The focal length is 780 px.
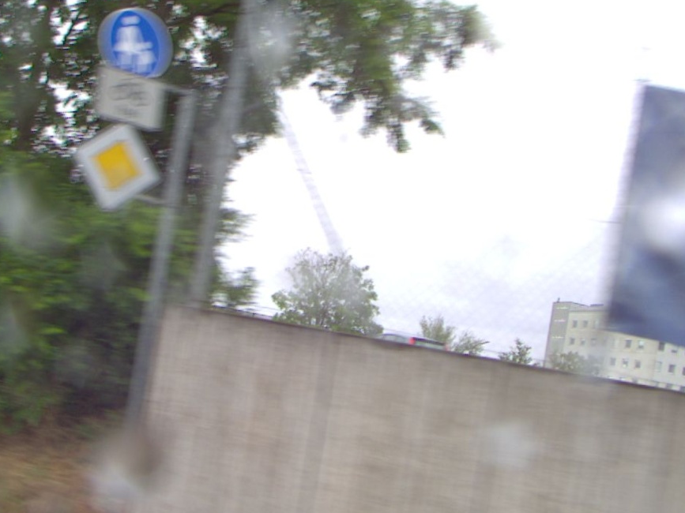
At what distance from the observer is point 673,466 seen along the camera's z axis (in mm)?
4635

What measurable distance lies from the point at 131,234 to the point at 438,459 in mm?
2447

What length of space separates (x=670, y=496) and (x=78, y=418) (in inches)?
169

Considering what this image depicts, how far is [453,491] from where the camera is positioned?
451 centimetres

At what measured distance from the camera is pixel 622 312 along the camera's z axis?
15.8 feet

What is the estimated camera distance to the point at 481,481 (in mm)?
4514

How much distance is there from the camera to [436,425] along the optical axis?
4.54 metres

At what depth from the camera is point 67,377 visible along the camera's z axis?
235 inches

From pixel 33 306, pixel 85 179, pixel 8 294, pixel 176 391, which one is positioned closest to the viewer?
pixel 176 391

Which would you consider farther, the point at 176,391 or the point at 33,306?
the point at 33,306

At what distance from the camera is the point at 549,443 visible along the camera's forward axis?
4.57 metres

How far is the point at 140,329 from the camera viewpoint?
5.88m

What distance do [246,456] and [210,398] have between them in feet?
1.28

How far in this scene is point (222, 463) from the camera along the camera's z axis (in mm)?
4362

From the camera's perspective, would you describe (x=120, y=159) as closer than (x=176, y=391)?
No

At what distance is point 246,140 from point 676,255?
104 inches

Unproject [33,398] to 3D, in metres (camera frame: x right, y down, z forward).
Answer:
(-2.51, 1.10, 6.06)

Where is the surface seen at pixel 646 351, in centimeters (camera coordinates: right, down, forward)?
(180, 56, 479)

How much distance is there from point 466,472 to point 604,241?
5.14 ft

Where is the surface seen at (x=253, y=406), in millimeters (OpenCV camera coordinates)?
(-520, 833, 4428)

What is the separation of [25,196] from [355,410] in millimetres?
2893

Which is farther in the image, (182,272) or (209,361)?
(182,272)

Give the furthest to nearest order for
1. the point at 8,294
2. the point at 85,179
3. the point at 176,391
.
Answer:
the point at 8,294 → the point at 85,179 → the point at 176,391
